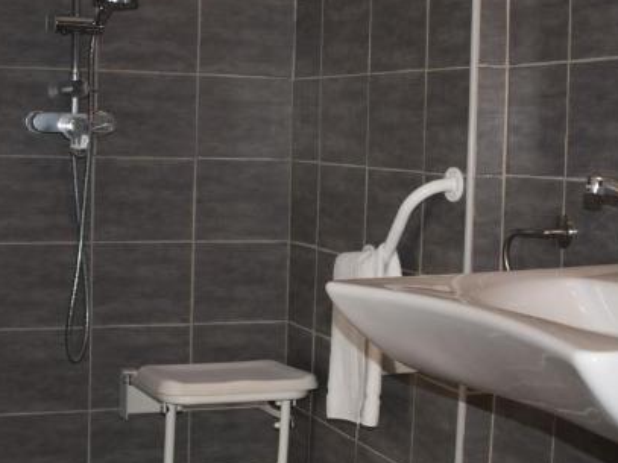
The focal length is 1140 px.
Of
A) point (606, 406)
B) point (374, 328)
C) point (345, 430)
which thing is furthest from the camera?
point (345, 430)

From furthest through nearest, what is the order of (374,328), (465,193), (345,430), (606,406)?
1. (345,430)
2. (465,193)
3. (374,328)
4. (606,406)

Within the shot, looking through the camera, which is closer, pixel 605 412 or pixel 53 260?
pixel 605 412

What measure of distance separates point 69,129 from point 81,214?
0.26m

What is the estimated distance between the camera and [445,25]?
2734mm

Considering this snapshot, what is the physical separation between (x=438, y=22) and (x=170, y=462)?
1358mm

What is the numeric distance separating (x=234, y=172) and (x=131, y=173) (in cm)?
32

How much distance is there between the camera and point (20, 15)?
314cm

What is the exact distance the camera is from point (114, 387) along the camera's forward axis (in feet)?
10.9

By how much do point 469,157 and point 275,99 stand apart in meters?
0.97

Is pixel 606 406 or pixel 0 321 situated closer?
pixel 606 406

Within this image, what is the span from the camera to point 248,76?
3.44 m

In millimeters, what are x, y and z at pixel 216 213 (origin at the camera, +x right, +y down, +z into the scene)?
(-280, -55, 3429)

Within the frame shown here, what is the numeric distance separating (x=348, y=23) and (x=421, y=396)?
1054 mm

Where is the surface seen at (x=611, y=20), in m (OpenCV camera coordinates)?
(0.62, -0.43, 2.38)

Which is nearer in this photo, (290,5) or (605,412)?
(605,412)

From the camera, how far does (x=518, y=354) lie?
4.90ft

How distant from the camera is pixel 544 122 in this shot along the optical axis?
2.58 metres

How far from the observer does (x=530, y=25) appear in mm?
2608

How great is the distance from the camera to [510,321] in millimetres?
1489

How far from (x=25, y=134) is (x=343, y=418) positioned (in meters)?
1.18

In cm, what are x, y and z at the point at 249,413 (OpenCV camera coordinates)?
(-18, 55, 350)

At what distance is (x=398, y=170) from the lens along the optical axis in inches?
115
